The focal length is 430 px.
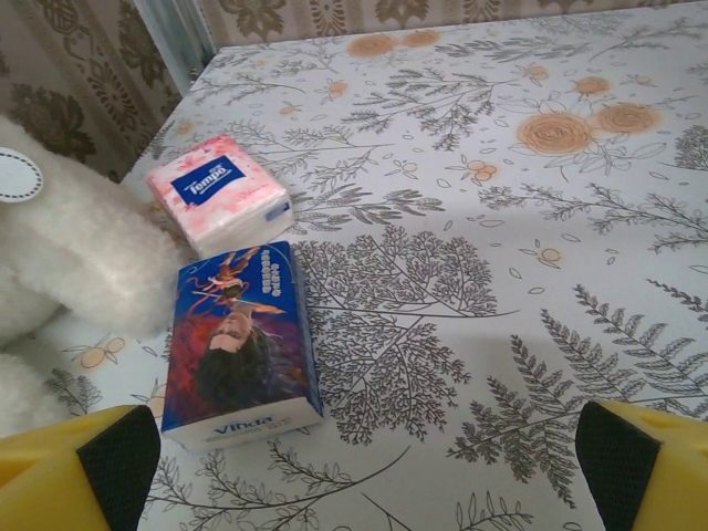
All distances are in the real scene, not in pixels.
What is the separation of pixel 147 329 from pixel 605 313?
196 millimetres

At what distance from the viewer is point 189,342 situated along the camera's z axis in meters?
0.162

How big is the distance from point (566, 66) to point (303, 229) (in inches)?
8.43

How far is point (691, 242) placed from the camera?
18.7 cm

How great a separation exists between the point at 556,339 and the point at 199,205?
0.173m

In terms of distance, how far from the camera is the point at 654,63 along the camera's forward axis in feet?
0.904

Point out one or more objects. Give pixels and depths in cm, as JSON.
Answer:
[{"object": "blue tissue pack", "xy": [243, 333], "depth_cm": 16.0}, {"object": "worktop", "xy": [531, 277], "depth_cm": 18.9}]

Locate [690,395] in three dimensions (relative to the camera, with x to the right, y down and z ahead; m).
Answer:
(0.116, 0.045, 0.148)

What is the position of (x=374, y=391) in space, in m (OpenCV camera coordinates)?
(0.006, 0.049, 0.168)

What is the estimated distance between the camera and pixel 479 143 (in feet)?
0.830

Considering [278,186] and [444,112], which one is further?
[444,112]

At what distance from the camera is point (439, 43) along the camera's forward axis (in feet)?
1.113

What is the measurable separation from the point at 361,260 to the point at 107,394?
127 millimetres

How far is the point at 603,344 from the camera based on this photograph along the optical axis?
16.4cm

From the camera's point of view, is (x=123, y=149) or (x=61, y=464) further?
(x=123, y=149)

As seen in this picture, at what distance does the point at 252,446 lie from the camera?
161mm

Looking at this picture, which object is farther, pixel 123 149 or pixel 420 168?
pixel 123 149

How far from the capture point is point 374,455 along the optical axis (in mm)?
153
